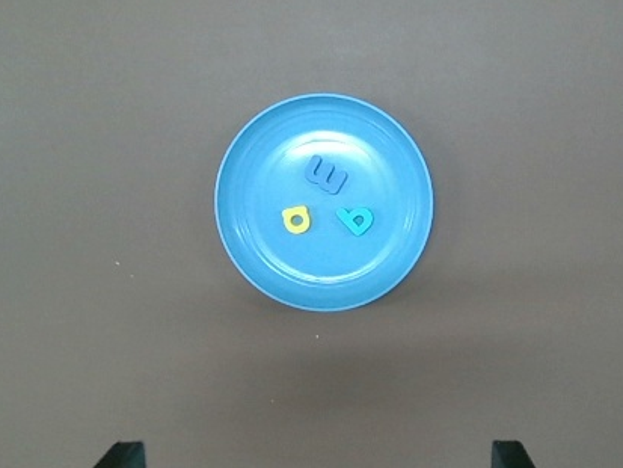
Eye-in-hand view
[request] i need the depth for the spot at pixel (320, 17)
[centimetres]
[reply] The depth is 53.0 cm.
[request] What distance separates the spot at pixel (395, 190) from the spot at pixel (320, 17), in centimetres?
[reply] Just about 17.2 cm.
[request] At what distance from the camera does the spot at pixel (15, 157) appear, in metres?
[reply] Maybe 0.578 m.
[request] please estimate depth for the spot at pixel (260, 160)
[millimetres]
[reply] 546 mm, roughly.
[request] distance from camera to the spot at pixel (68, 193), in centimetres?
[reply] Approximately 57.8 cm.
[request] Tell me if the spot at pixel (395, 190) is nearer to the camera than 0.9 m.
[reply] Yes
